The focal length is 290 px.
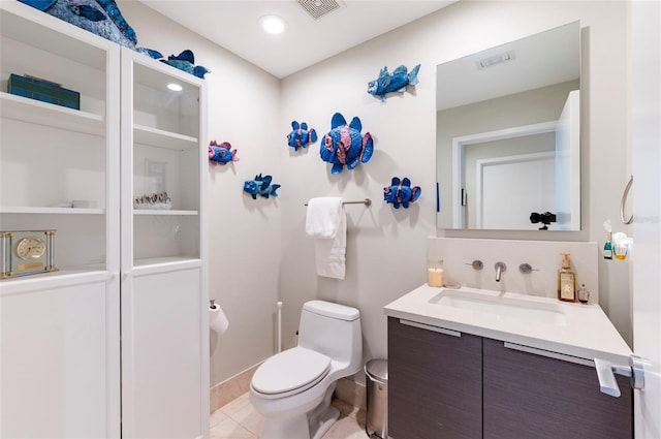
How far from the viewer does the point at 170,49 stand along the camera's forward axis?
1.71 metres

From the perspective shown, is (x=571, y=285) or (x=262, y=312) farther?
(x=262, y=312)

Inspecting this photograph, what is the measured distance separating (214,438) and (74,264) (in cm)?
123

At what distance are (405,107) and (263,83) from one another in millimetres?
1167

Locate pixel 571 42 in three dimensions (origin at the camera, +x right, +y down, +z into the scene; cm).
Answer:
(110, -81, 132)

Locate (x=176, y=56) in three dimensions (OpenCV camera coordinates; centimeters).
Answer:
(-82, -87, 154)

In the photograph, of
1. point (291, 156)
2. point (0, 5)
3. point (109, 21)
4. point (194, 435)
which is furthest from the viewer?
point (291, 156)

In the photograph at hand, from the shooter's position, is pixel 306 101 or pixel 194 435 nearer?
pixel 194 435

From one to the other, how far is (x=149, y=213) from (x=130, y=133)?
0.38 meters

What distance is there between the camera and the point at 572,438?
0.86 m

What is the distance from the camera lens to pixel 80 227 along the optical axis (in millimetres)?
1253

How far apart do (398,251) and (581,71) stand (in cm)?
123

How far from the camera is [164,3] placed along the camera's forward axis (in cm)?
158

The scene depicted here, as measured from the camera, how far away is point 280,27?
69.8 inches

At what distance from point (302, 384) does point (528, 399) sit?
98 centimetres

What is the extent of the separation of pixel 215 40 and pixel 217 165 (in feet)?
2.71

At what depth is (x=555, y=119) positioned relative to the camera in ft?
4.48

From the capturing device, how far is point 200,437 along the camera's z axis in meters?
1.50

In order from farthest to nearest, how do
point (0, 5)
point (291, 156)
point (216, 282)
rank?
point (291, 156) > point (216, 282) > point (0, 5)

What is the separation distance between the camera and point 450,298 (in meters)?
1.50

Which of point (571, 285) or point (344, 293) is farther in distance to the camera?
point (344, 293)

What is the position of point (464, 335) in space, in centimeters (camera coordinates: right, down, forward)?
(49, 42, 105)

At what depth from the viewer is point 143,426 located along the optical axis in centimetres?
129
